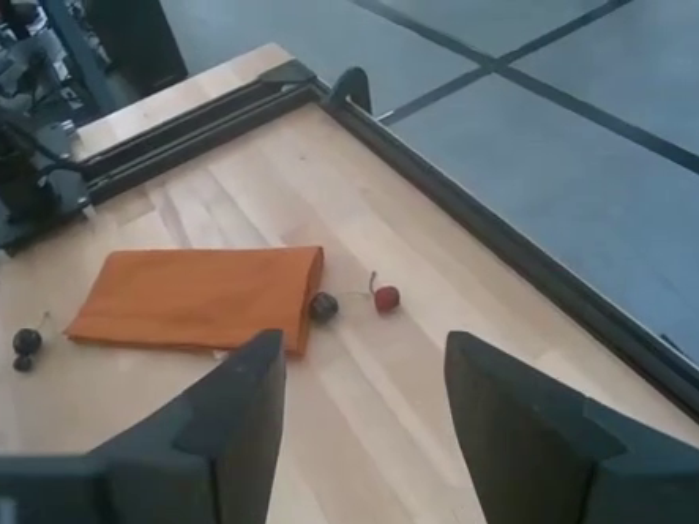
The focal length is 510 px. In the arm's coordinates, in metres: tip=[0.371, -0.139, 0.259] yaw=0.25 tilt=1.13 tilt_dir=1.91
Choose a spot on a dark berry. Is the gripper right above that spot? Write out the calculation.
Dark berry: pixel (324, 306)
Spot straight below the gripper: below the image
Error right in the image ≈ -0.049 m
Error up in the image ≈ 0.221 m
Image right, in the arm's axes = (cos(yaw), sin(yaw)) = (cos(0.25), sin(0.25)) = (0.969, 0.247)
Image up, in the arm's axes = (-sin(yaw), cos(yaw)) = (-0.247, 0.969)
Move = error right · image right + error up · image up = -0.049 · (0.969, 0.247) + 0.221 · (-0.247, 0.969) = (-0.102, 0.202) m
Target = tip + move = (0.371, -0.139) + (-0.102, 0.202) = (0.269, 0.063) m
Distance to move = √((-0.102)² + 0.202²) = 0.226 m
Lined up (within 0.02 m)? 0.226 ≥ 0.02, so no
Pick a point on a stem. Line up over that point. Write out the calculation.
Stem: pixel (373, 278)
Spot straight below the gripper: below the image
Error right in the image ≈ -0.006 m
Error up in the image ≈ 0.259 m
Image right, in the arm's axes = (cos(yaw), sin(yaw)) = (cos(0.25), sin(0.25)) = (0.969, 0.247)
Image up, in the arm's axes = (-sin(yaw), cos(yaw)) = (-0.247, 0.969)
Move = error right · image right + error up · image up = -0.006 · (0.969, 0.247) + 0.259 · (-0.247, 0.969) = (-0.070, 0.249) m
Target = tip + move = (0.371, -0.139) + (-0.070, 0.249) = (0.301, 0.110) m
Distance to move = √((-0.070)² + 0.249²) = 0.259 m
Lined up to begin with (within 0.02 m)? 0.259 ≥ 0.02, so no
